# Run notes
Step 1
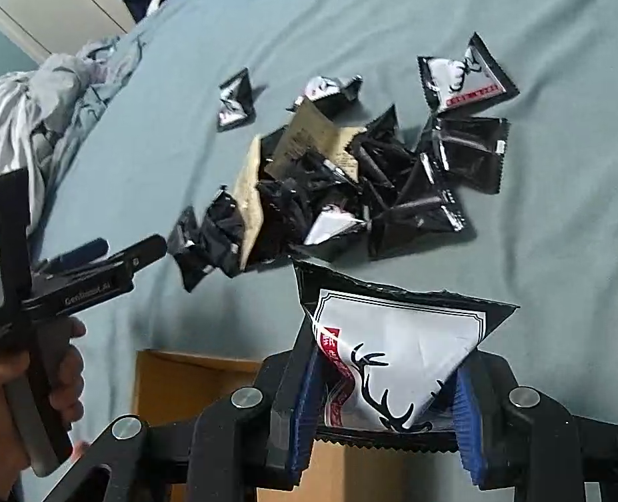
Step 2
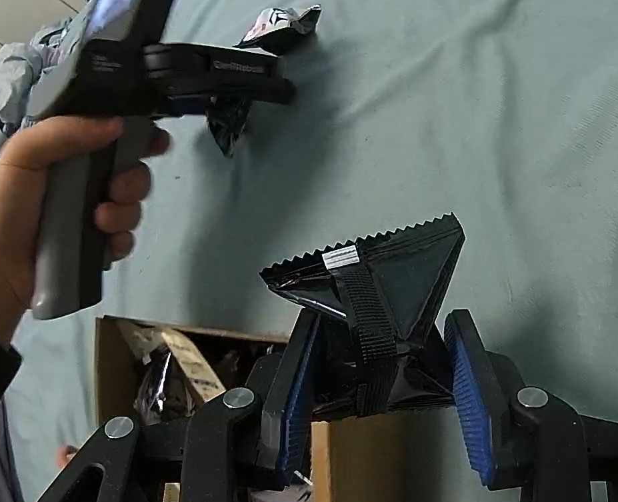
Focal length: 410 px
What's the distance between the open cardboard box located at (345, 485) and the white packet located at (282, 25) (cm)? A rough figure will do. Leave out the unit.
29
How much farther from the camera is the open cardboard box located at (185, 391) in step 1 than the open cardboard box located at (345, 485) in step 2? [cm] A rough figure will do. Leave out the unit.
16
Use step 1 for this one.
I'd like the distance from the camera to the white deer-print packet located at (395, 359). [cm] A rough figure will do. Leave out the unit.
9
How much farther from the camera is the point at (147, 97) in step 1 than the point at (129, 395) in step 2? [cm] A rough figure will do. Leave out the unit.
41
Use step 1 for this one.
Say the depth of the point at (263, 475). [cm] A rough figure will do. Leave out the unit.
7
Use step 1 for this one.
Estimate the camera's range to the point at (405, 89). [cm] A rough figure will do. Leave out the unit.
32
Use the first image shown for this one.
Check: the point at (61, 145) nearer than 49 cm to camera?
no
